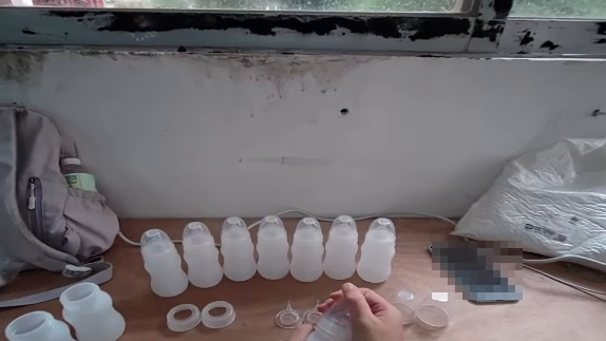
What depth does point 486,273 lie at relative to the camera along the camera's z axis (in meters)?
0.524

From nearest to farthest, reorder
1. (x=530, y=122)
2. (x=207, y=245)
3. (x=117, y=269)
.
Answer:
(x=207, y=245)
(x=117, y=269)
(x=530, y=122)

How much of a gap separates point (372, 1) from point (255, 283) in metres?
0.626

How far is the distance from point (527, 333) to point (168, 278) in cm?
49.3

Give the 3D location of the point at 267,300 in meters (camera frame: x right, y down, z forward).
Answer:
(-0.051, 0.250, 0.463)

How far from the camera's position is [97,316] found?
369 mm

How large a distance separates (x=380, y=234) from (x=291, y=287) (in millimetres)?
173

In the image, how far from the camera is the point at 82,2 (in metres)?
1.997

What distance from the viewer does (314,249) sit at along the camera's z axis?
0.484m

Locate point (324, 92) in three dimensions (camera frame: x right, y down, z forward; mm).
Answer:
(37, -176, 594)

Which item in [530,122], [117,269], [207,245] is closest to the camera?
[207,245]

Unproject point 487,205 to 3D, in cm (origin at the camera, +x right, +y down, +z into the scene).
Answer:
(34.3, 8.7, 62.8)

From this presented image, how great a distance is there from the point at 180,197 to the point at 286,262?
326 millimetres

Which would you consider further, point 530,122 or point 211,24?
point 530,122

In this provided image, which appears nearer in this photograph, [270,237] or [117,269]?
[270,237]

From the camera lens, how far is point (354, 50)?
60.5 centimetres

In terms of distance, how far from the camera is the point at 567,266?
568 mm

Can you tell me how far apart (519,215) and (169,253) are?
0.591 m

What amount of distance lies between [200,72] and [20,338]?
52.0 centimetres

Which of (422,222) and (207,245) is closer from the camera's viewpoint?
(207,245)

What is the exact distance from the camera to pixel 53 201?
0.527 m

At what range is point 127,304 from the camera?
460 mm

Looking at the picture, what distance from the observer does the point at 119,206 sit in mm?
716
